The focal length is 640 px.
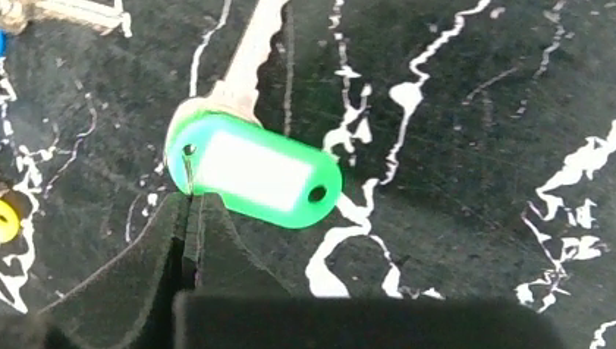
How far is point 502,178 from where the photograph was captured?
15.6 centimetres

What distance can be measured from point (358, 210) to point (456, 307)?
141mm

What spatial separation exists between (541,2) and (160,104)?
0.343 feet

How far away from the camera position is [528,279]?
0.168 m

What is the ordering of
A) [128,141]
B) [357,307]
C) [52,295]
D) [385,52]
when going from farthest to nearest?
[52,295] > [128,141] > [385,52] > [357,307]

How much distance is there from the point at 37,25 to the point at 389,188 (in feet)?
0.383

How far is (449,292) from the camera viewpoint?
17.9 cm

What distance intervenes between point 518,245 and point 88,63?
0.130 metres

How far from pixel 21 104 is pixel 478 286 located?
0.154 m

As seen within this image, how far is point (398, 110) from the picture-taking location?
0.157 metres

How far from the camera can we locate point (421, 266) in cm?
17.8

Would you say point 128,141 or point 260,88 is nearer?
point 260,88

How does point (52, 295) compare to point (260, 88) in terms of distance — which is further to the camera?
point (52, 295)

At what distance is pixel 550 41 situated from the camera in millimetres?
136

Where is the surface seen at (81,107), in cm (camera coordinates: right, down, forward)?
(-7.3, -2.1, 19.6)

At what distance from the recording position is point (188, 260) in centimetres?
10.0

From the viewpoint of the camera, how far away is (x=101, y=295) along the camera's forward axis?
0.273 ft

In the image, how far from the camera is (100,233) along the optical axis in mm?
225

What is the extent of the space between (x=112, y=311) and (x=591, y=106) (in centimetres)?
10.9

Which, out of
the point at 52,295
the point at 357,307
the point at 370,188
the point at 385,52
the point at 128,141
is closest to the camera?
the point at 357,307

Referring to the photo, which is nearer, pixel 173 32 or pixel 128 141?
pixel 173 32

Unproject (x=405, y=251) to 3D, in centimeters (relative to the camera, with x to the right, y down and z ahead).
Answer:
(2.5, 2.0, 17.8)

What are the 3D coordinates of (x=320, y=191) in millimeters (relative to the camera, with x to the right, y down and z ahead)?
(3, 4, 163)
